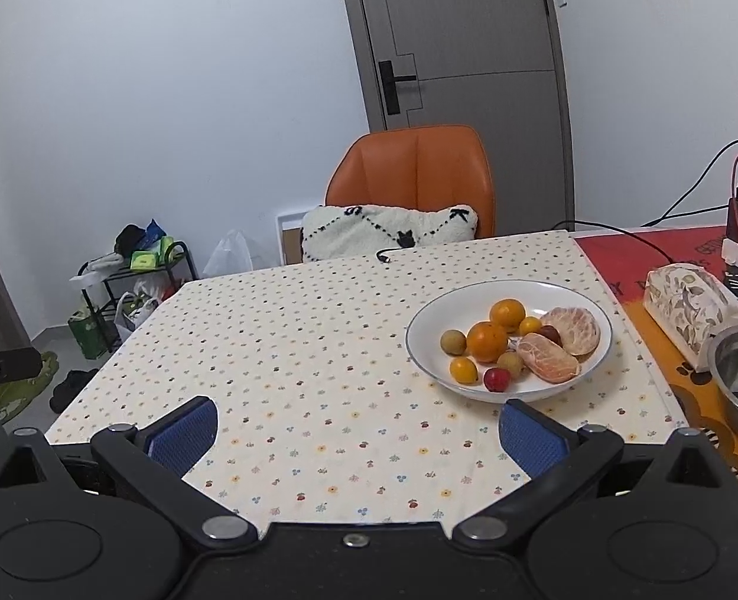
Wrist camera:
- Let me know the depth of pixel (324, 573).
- about 4.9 cm
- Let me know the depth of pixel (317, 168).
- about 194.3 cm
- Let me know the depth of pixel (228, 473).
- about 36.3 cm
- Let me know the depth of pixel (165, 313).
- about 70.8 cm
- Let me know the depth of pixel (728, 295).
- about 34.0 cm
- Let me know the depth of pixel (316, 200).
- about 201.1 cm
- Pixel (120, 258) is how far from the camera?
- about 202.0 cm
